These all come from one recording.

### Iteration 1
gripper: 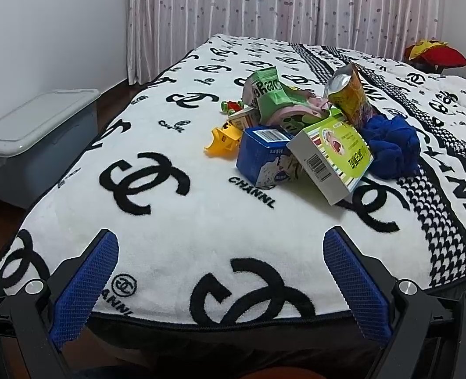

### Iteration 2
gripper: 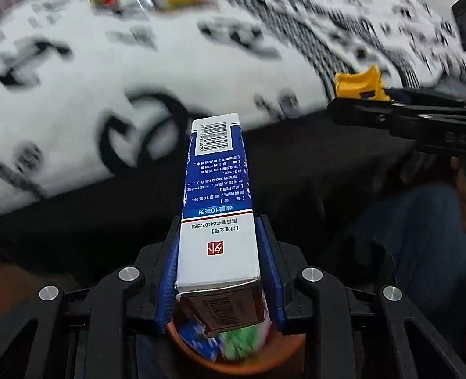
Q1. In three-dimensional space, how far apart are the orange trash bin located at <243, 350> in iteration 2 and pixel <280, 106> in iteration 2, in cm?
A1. 45.1

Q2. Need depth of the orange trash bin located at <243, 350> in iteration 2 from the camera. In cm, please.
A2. 46.6

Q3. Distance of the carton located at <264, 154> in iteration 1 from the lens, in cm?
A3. 29.3

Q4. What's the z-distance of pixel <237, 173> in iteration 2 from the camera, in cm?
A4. 12.4

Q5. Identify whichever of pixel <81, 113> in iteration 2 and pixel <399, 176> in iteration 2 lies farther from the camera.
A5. pixel <399, 176> in iteration 2

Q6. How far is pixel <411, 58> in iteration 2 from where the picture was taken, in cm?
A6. 46.7

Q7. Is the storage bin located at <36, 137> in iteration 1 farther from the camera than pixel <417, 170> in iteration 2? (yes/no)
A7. yes

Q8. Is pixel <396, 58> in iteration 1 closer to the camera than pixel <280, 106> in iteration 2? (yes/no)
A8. no

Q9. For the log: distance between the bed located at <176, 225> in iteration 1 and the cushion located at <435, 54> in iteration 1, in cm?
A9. 235.8

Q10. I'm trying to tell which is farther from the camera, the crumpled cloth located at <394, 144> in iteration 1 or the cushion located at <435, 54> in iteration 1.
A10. cushion

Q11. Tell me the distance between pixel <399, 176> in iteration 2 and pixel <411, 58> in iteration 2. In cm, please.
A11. 29.7

